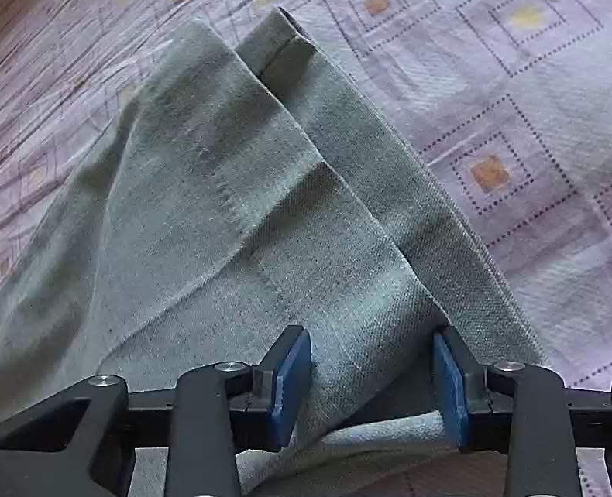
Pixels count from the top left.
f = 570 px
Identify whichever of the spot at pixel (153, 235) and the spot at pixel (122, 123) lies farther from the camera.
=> The spot at pixel (122, 123) is the farther one.
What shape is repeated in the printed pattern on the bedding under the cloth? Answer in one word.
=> Squares
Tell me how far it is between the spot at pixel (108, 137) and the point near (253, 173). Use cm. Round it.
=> Close to 11cm.
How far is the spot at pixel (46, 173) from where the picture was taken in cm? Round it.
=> Depth: 29cm.
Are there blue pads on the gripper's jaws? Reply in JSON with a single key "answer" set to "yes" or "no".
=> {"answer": "yes"}
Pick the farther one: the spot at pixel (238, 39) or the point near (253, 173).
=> The spot at pixel (238, 39) lies farther out.
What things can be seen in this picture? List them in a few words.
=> Gray-green cloth, patterned sheet, black gripper jaws
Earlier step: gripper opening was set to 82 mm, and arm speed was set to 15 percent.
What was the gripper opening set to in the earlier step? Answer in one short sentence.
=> The gripper opening was set to 82 mm.
